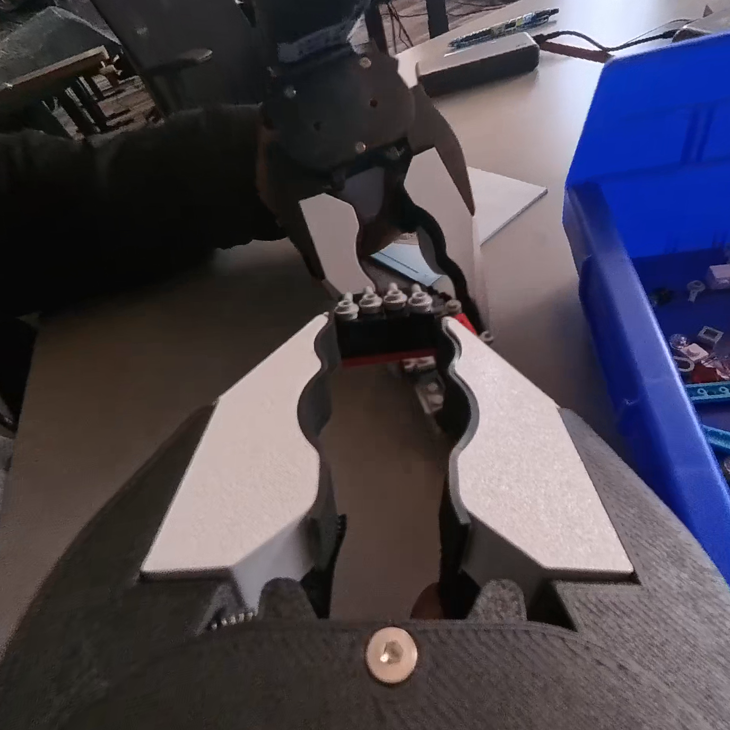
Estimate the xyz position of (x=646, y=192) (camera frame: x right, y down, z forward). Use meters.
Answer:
(0.146, -0.089, 0.210)

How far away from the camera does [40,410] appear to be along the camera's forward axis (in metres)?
0.303

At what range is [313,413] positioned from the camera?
10.2cm

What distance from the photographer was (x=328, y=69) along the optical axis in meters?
0.211

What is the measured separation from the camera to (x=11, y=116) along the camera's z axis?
6.898 feet

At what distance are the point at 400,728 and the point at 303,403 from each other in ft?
0.203

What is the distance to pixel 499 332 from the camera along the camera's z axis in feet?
0.764

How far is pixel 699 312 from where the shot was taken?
0.658 feet

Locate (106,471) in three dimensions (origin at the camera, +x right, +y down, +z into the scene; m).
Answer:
(-0.143, 0.060, 0.250)

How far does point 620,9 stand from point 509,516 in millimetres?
676

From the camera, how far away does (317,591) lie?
0.174 metres

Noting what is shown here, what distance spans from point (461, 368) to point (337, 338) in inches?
1.90

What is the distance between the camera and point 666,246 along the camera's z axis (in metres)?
0.227

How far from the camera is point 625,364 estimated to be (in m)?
0.146

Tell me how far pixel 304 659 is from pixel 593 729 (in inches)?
1.26

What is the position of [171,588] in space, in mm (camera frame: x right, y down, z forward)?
(-27, 32, 63)

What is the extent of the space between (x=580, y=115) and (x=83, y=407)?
1.470ft
